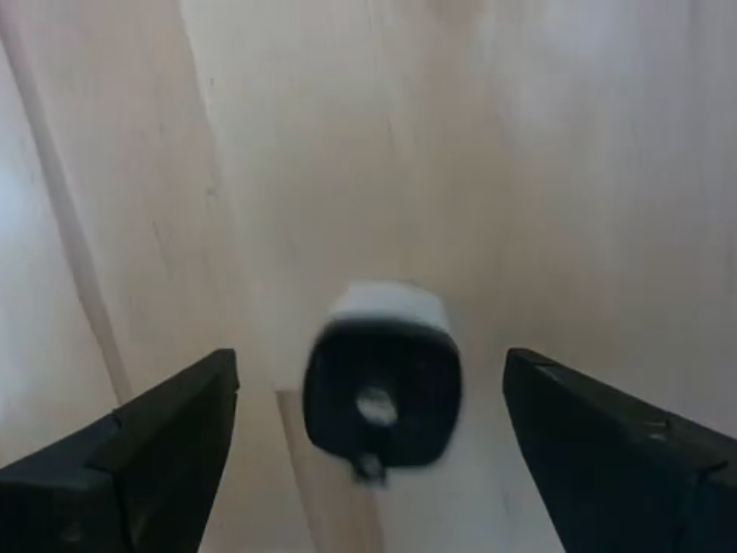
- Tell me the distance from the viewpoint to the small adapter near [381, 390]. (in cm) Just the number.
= 9.5
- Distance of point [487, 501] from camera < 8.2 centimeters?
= No.
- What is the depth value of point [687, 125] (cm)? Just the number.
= 10.9
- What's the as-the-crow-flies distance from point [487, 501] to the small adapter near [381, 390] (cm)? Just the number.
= 6.5
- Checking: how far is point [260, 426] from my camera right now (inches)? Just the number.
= 5.5
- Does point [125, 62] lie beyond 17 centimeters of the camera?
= No.
